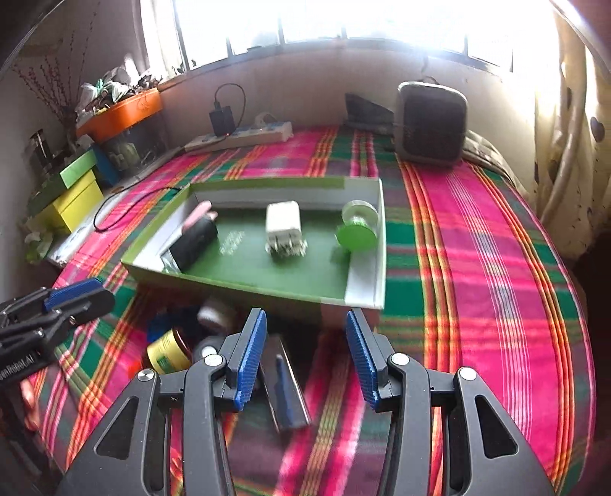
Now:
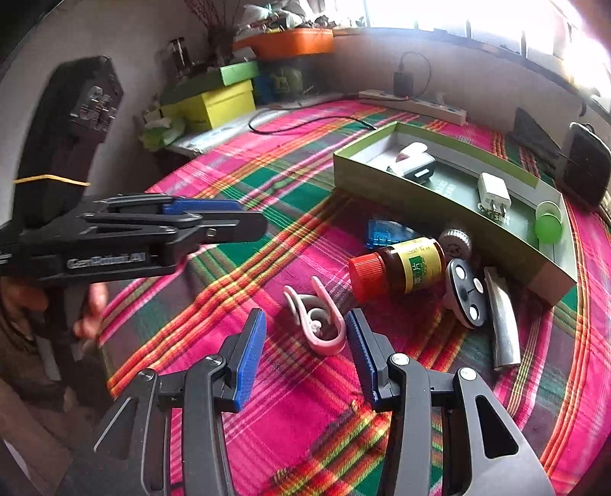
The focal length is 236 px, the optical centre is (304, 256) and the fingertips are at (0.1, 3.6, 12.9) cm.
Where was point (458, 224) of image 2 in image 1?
[212, 301]
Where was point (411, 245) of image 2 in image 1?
[159, 346]
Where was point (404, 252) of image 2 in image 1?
[152, 353]
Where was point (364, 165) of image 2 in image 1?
[138, 268]
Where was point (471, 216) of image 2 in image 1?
[220, 290]
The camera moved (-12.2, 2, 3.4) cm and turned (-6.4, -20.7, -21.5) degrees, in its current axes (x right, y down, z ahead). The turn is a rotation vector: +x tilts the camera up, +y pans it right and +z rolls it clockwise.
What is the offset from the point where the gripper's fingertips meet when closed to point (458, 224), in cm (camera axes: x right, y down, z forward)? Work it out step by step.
Match in image 1: (212, 301)
Lens distortion: too large to triangulate
Depth ≈ 14.4 cm
Right of the camera ≈ 11.3 cm
Down from the camera ≈ -2.3 cm
From the fingertips = (right, down, depth) - fingertips = (11.3, -2.3, 14.4) - (0.1, 3.6, 12.9) = (11.2, -5.9, 1.5) cm
Between the fingers? no
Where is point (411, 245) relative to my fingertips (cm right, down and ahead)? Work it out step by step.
Match in image 1: (159, 346)
Lens distortion: too large to triangulate
Depth ≈ 12.9 cm
Right of the camera ≈ 6.3 cm
Down from the camera ≈ -0.6 cm
From the fingertips = (right, down, depth) - fingertips = (6.3, -0.6, 12.9) - (0.1, 3.6, 12.9) = (6.2, -4.2, 0.0) cm
Between the fingers? no
